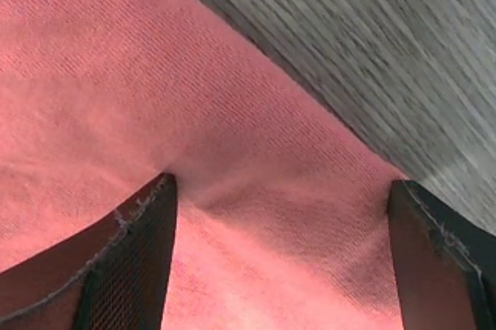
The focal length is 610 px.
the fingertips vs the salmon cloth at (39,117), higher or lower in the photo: lower
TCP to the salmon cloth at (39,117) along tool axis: 1 cm
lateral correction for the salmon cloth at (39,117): left by 6 cm
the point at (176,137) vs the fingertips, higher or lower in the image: higher
